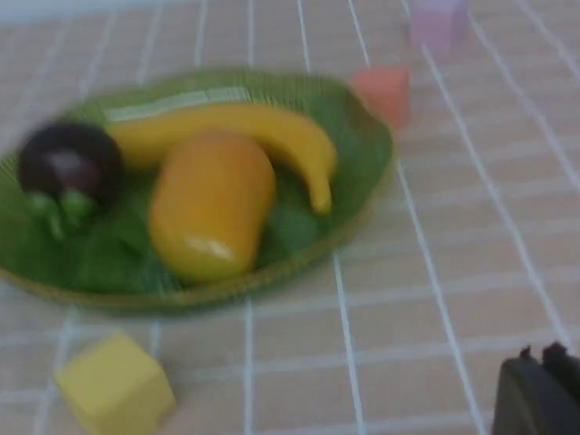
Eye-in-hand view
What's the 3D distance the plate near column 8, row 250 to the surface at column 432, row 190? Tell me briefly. Looks like 250mm.
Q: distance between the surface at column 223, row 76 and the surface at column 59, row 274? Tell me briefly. Straight line: 191mm.
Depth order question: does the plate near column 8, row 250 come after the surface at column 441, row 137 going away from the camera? nope
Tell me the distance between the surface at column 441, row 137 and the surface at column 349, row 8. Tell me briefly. The distance is about 244mm.
